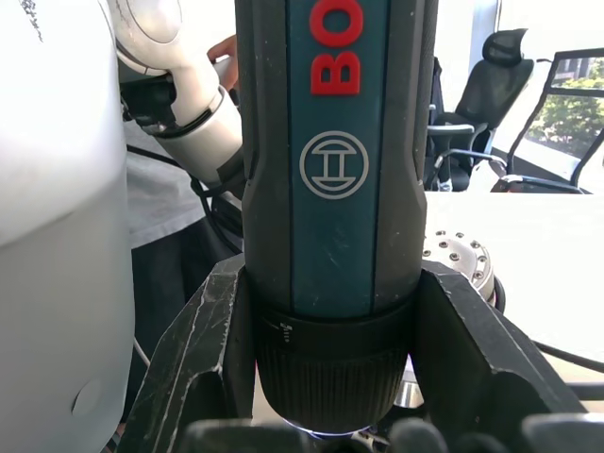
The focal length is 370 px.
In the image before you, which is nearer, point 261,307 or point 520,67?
point 261,307

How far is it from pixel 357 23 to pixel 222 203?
0.252 metres

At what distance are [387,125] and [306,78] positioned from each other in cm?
1.6

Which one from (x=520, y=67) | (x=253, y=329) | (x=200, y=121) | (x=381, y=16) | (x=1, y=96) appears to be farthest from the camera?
(x=520, y=67)

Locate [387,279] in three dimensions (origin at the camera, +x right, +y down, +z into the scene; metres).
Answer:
(0.016, 0.010, 0.070)

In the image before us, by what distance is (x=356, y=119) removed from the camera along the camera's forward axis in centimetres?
6.0

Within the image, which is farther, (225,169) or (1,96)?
(225,169)

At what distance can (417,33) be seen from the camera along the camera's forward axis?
0.198 feet

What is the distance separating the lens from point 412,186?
66mm

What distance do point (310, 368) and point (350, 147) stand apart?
0.151ft

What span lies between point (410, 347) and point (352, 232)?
38mm

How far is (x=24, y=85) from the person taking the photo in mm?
138

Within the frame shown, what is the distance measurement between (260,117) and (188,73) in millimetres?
193

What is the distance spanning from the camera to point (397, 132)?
2.45 inches

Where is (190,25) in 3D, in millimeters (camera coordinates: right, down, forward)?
(-68, -121, 220)

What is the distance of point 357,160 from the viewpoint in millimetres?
62

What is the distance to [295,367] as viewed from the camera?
0.078 metres

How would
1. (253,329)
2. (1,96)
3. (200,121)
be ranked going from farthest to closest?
(200,121)
(1,96)
(253,329)

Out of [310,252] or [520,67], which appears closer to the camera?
[310,252]

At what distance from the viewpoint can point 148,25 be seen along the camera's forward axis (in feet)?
0.659

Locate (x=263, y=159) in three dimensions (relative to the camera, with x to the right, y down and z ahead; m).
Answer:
(-0.007, -0.012, 0.065)

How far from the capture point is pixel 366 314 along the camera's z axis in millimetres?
72

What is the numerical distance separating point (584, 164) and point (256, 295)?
1.385 metres
